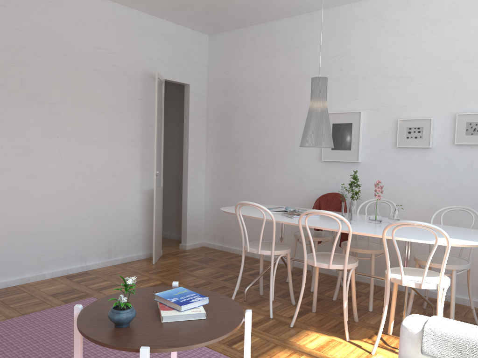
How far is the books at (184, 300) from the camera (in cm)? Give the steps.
Opposite edges: (154, 294), (208, 302)
Physical size ~ 21.5 cm
Size in the image = sqrt((208 - 154)**2 + (302 - 294)**2) = 55 px
Focal length ~ 410 px
Distance = focal length * physical size / size in the image = 410 * 21.5 / 55 = 160.3 cm
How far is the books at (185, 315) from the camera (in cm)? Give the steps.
Opposite edges: (159, 312), (205, 312)
Physical size ~ 17.8 cm
Size in the image = 205 - 159 = 46 px
Distance = focal length * physical size / size in the image = 410 * 17.8 / 46 = 158.7 cm
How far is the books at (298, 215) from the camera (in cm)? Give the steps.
Opposite edges: (282, 215), (320, 216)
Physical size ~ 32.8 cm
Size in the image = sqrt((320 - 282)**2 + (216 - 215)**2) = 38 px
Distance = focal length * physical size / size in the image = 410 * 32.8 / 38 = 353.9 cm
